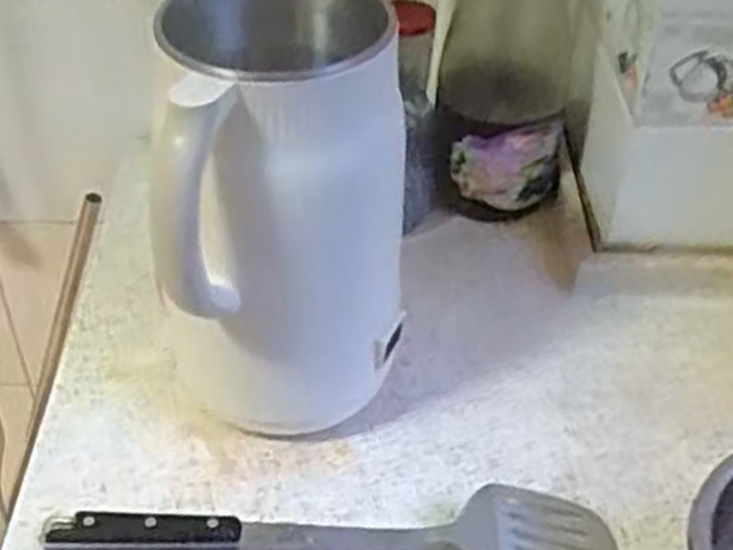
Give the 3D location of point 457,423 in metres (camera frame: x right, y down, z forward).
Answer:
(0.062, 0.103, 0.697)

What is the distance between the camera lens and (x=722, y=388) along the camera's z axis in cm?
72.1

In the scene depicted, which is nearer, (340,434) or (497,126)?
(340,434)

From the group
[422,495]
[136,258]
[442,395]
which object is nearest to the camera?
[422,495]

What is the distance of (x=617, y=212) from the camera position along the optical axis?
766 mm

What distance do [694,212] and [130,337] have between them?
0.427 m

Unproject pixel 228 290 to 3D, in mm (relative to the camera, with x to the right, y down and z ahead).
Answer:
(-78, 9, 566)

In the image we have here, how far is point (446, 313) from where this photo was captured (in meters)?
0.791

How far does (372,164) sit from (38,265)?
58.4cm

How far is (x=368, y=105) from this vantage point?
0.533 meters

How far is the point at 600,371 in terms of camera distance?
0.741 meters

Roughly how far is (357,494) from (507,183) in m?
0.309

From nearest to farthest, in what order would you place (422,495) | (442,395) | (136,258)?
1. (422,495)
2. (442,395)
3. (136,258)

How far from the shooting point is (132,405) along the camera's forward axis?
68.8 cm

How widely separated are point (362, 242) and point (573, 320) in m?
0.246

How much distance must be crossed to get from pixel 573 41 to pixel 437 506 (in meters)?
0.438

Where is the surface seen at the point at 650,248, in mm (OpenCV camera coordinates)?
(214, -20, 784)

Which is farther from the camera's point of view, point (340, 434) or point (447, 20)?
point (447, 20)

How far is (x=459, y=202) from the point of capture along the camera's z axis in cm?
86.0

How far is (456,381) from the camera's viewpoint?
732 mm

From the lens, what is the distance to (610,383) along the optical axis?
73.2cm

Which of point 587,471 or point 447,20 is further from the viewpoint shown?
point 447,20
